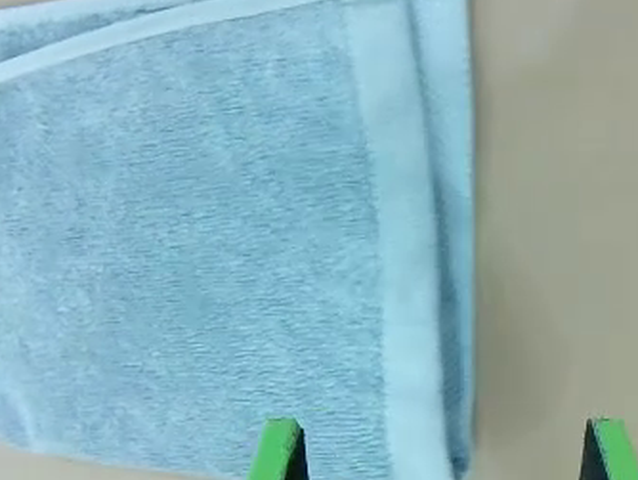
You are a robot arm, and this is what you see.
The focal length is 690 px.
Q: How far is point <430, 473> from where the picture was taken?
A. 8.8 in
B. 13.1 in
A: A
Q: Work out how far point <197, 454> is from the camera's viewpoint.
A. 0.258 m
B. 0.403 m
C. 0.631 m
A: A
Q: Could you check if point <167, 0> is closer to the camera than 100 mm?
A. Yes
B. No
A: B
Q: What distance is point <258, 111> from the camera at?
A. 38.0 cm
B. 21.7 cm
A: B
